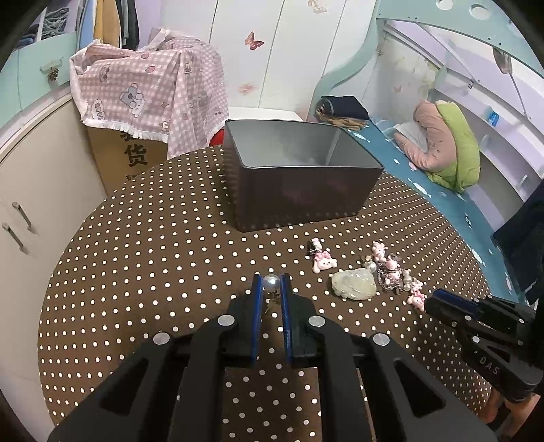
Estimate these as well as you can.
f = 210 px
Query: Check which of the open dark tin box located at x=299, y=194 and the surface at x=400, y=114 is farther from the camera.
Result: the surface at x=400, y=114
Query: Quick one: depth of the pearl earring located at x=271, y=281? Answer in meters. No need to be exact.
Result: around 0.12 m
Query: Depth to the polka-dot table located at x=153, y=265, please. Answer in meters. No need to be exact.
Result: around 0.15 m
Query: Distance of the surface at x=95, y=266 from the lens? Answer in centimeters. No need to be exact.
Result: around 13 cm
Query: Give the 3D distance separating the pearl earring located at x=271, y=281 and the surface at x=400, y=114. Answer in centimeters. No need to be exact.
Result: around 208 cm
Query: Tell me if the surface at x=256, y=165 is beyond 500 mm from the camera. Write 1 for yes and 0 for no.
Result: 0
